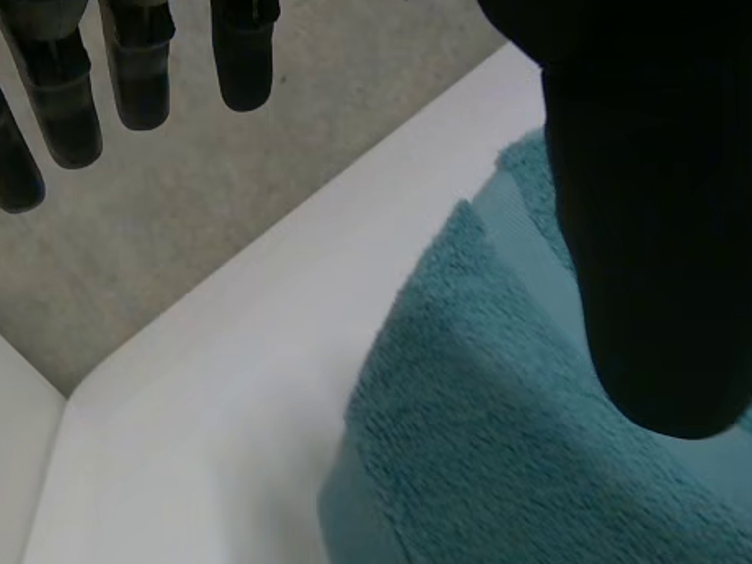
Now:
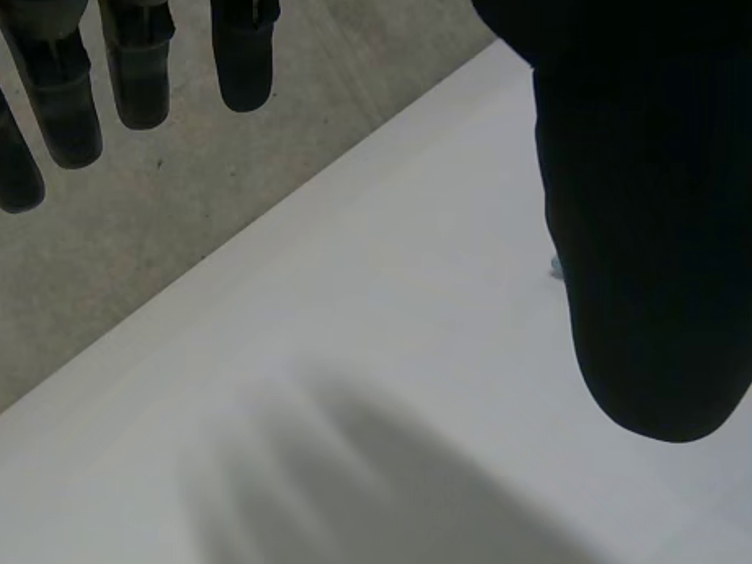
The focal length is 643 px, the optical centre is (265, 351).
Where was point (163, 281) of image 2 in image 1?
[285, 206]
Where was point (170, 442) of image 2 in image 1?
[338, 358]
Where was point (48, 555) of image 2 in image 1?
[215, 472]
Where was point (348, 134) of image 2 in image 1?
[484, 41]
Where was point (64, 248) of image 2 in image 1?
[185, 173]
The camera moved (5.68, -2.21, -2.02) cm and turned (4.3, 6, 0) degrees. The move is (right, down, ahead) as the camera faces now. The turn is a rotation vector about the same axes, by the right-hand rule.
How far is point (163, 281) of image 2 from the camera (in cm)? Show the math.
Match in image 1: (285, 206)
Lens distortion: small
Corrected for the turn = (285, 206) rotated by (-4.3, -6, 0) degrees = (218, 256)
Parallax in x = 218 − 163 = 55 px
Pixels from centre = 218 − 265 = -47 px
Depth = (focal length × move right − pixels from centre × move ahead) / parallax = (643 × 5.68 − (-47) × (-2.02)) / 55 = (3652.24 − 94.94) / 55 = 3557.3 / 55 = 64.7 cm
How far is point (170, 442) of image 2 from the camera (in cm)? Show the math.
Match in image 1: (338, 358)
Lens distortion: small
Corrected for the turn = (338, 358) rotated by (-4.3, -6, 0) degrees = (270, 406)
Parallax in x = 270 − 170 = 100 px
Pixels from centre = 270 − 265 = 5 px
Depth = (focal length × move right − pixels from centre × move ahead) / parallax = (643 × 5.68 − 5 × (-2.02)) / 100 = (3652.24 − (-10.1)) / 100 = 3662.34 / 100 = 36.6 cm
